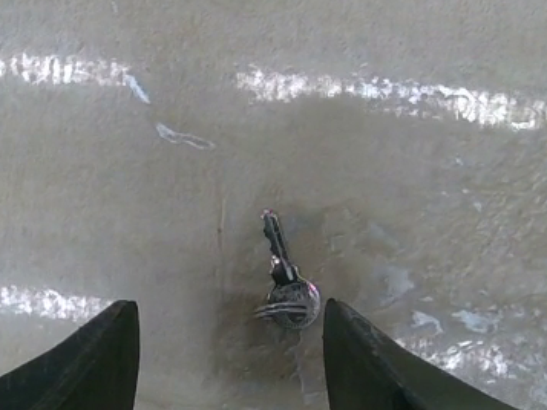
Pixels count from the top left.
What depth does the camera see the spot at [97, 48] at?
16.9 cm
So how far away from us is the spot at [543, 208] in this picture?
16.8 cm
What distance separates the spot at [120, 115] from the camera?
17.1 cm
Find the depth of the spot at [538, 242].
16.9 cm
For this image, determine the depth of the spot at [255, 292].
17.4 cm
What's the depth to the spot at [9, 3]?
16.9 cm
